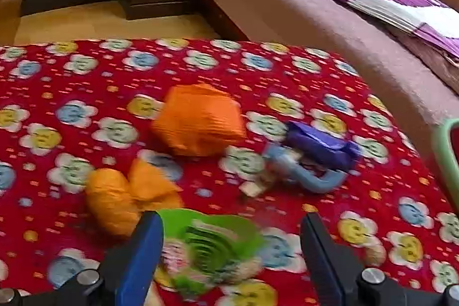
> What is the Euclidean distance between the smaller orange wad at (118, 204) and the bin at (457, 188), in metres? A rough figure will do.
0.32 metres
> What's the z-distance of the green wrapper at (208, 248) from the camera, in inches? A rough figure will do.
8 inches
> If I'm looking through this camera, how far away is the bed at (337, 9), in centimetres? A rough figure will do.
97 centimetres
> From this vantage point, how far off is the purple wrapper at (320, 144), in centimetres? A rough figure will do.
26 centimetres
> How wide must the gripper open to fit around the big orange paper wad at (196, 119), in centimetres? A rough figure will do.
8 centimetres
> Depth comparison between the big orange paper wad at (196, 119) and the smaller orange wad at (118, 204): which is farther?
The big orange paper wad
